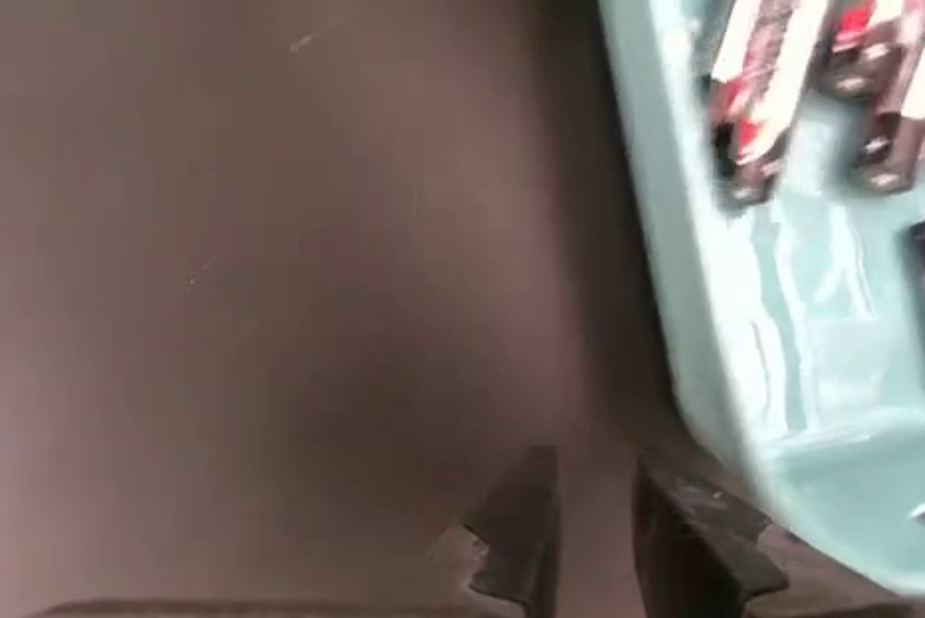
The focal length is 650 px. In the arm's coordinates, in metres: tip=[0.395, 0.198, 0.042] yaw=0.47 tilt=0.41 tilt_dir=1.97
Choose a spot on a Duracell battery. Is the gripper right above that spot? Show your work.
Duracell battery: at (910, 106)
Going straight down, the gripper lands at: (569, 451)
Gap right in the picture ~ 0.074 m
Gap up in the picture ~ 0.077 m
Picture right, in the arm's axes = (cos(yaw), sin(yaw)) = (cos(0.47), sin(0.47)) = (0.892, 0.453)
Picture up, in the arm's axes = (-sin(yaw), cos(yaw)) = (-0.453, 0.892)
Move = gap right * picture right + gap up * picture up = 0.074 * (0.892, 0.453) + 0.077 * (-0.453, 0.892) = (0.031, 0.102) m
Target = tip + move = (0.395, 0.198) + (0.031, 0.102) = (0.426, 0.300) m
Length of the move = sqrt(0.031**2 + 0.102**2) = 0.107 m
Lined up (within 0.02 m)? 0.107 >= 0.02, so no
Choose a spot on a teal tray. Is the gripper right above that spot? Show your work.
Teal tray: at (818, 410)
Going straight down, the gripper lands at: (569, 451)
Gap right in the picture ~ 0.056 m
Gap up in the picture ~ 0.010 m
Picture right, in the arm's axes = (cos(yaw), sin(yaw)) = (cos(0.47), sin(0.47)) = (0.892, 0.453)
Picture up, in the arm's axes = (-sin(yaw), cos(yaw)) = (-0.453, 0.892)
Move = gap right * picture right + gap up * picture up = 0.056 * (0.892, 0.453) + 0.010 * (-0.453, 0.892) = (0.045, 0.034) m
Target = tip + move = (0.395, 0.198) + (0.045, 0.034) = (0.440, 0.232) m
Length of the move = sqrt(0.045**2 + 0.034**2) = 0.056 m
Lined up (within 0.02 m)? 0.056 >= 0.02, so no
